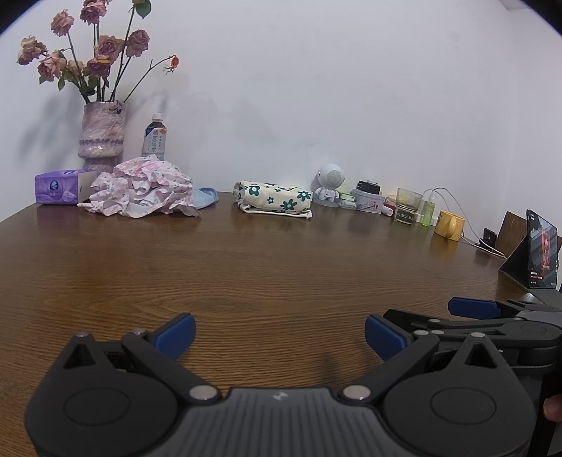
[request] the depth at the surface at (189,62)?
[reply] Estimated at 57.5 cm.
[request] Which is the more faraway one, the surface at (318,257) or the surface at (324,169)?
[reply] The more distant is the surface at (324,169).
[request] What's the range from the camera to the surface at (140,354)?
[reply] It's about 7.3 cm away.
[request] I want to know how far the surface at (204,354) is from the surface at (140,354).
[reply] I'd say 10.2 cm.
